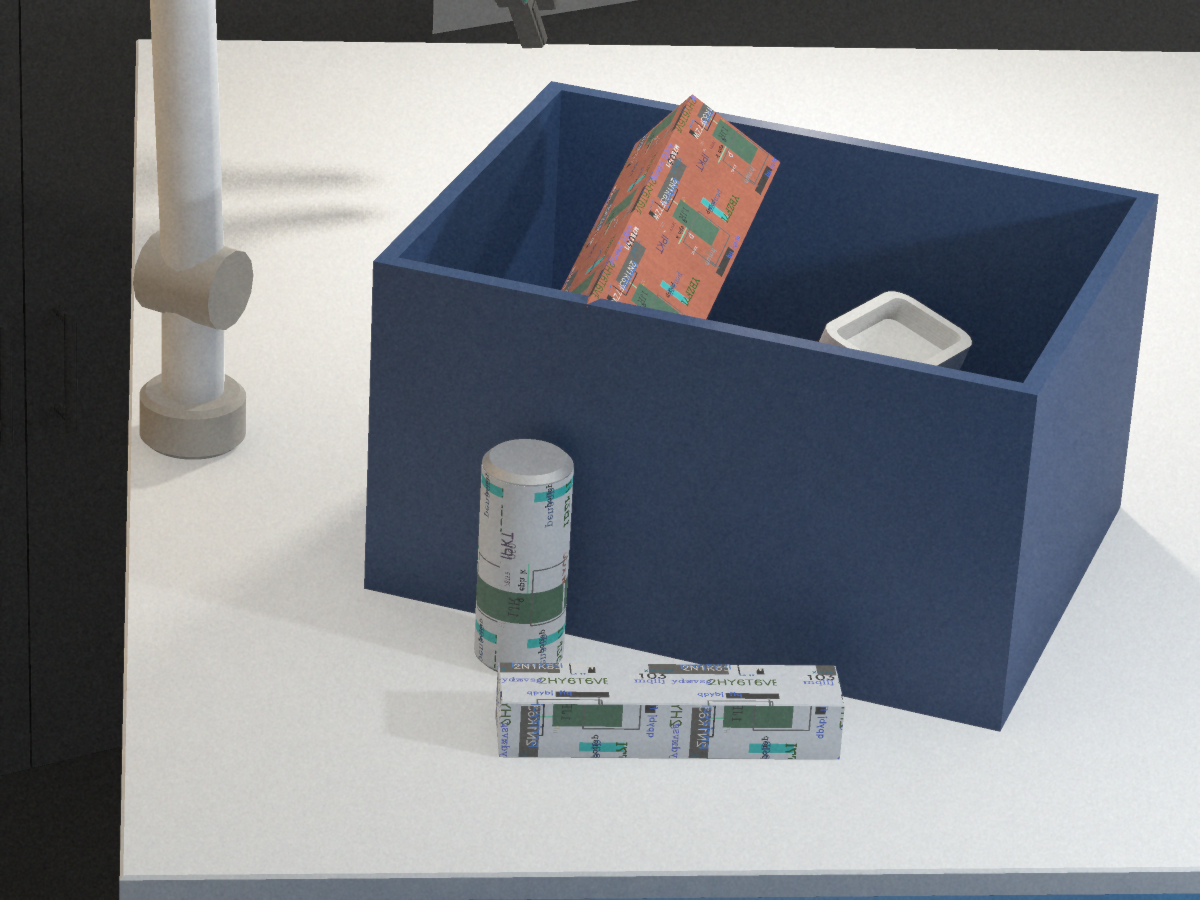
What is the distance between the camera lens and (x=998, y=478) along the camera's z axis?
2374mm

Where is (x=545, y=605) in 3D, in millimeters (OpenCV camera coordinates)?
(-32, 91, 2451)

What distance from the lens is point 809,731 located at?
239.8 centimetres

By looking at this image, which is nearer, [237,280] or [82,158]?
[237,280]

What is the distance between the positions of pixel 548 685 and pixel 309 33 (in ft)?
4.473

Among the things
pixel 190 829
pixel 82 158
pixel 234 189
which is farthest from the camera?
pixel 82 158

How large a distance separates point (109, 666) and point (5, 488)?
0.228 meters

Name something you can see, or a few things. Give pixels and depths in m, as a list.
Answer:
- box [675,215]: 2.484 m

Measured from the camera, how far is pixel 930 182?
103.63 inches

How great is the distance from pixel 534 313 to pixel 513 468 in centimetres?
9.1

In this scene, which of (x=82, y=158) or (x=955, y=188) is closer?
(x=955, y=188)

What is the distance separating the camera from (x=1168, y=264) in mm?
3028

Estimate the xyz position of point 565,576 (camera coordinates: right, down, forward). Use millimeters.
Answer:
(-20, 74, 2458)

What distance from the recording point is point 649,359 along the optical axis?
2.418m

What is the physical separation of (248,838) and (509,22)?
3.286 meters

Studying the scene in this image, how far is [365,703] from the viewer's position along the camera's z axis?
2.438 meters

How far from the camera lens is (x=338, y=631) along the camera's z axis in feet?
8.232

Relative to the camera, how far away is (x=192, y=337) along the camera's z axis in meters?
2.662
